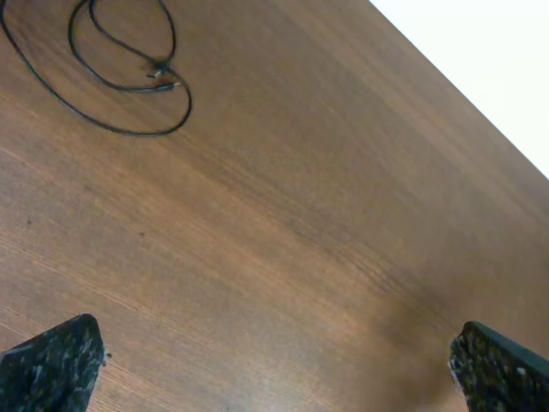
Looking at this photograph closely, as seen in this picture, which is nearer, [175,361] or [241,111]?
[175,361]

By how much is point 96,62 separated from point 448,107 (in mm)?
564

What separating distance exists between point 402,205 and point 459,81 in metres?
0.286

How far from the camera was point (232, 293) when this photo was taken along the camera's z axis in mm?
432

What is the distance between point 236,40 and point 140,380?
0.420 metres

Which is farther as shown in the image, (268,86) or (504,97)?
(504,97)

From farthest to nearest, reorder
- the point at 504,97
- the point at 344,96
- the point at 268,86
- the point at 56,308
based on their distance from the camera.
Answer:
the point at 504,97 > the point at 344,96 > the point at 268,86 > the point at 56,308

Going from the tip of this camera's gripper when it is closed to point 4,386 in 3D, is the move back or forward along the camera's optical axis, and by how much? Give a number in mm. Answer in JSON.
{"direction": "back", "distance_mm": 32}

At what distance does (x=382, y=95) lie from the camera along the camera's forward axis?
589 millimetres

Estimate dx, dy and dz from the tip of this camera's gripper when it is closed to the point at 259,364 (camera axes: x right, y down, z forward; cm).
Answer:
(-2.0, 15.0, 33.6)

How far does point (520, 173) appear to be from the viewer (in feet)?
2.348

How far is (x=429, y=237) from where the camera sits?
58.0 centimetres

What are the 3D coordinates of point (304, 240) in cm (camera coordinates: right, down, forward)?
(4.0, 4.5, 48.4)

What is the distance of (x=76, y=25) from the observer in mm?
409

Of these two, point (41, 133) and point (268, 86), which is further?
point (268, 86)

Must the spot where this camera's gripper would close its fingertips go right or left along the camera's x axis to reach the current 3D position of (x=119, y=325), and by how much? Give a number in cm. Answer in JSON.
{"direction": "left", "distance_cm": 15.8}

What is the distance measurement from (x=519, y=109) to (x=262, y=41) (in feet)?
1.590

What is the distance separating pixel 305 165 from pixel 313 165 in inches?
0.50

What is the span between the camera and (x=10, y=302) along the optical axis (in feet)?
1.128

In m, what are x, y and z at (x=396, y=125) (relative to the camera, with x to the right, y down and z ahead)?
(0.197, -0.130, 0.591)

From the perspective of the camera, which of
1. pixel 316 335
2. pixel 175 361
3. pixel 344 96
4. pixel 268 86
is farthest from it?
pixel 344 96

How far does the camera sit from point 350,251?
1.678 feet

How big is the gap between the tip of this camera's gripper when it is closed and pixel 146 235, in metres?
0.338

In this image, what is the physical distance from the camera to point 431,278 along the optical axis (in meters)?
0.567

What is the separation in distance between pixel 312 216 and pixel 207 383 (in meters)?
0.236

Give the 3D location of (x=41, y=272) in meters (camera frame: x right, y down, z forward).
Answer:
(-0.221, 0.064, 0.358)

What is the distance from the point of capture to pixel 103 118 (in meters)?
0.405
